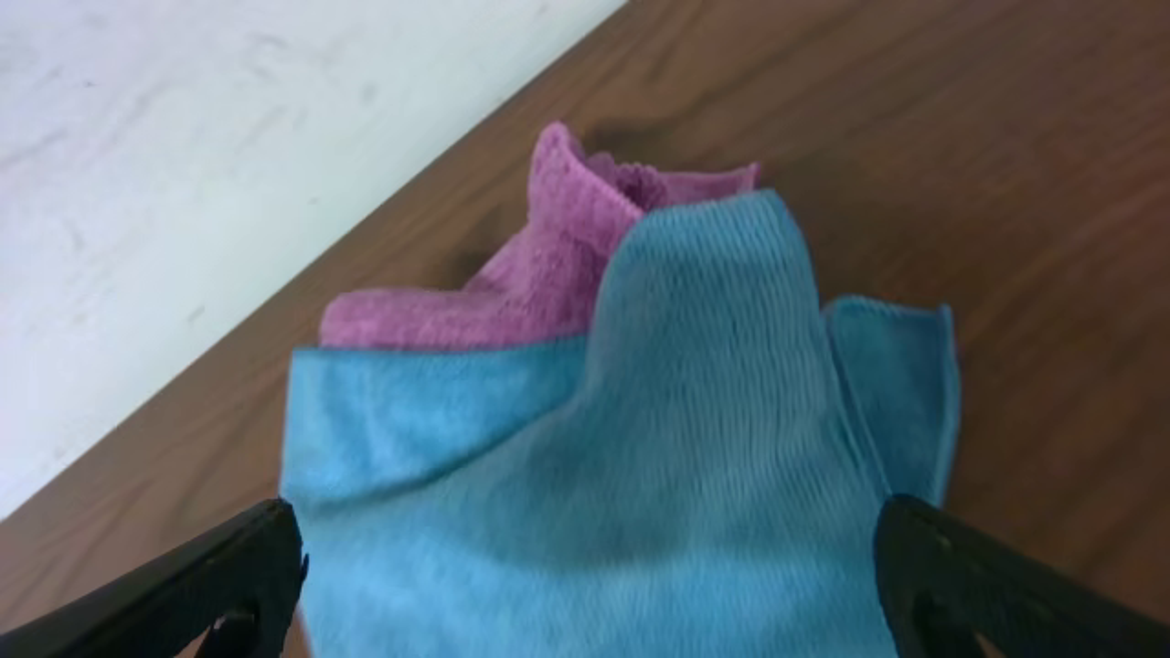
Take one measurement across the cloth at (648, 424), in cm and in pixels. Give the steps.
Actual span ~ 22.5 cm
Opposite edges: (287, 424), (955, 424)
Span in the image = 955 - 287 = 668 px
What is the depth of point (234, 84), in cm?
28.0
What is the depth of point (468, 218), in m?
0.305
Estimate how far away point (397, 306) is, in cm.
21.5
